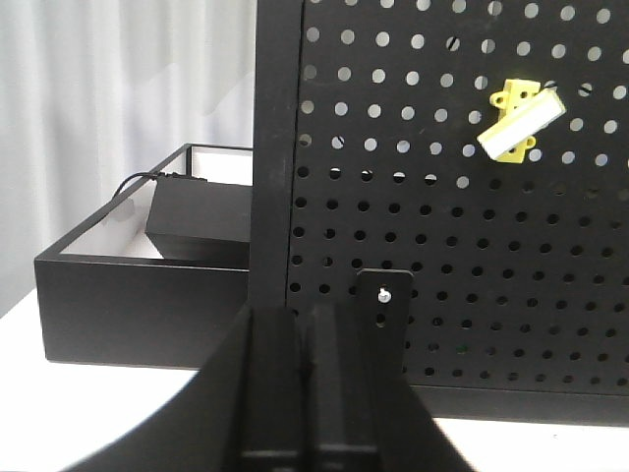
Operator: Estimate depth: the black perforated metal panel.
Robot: About 25.0 centimeters.
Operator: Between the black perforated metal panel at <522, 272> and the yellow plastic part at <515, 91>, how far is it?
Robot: The distance is about 9.4 centimeters.
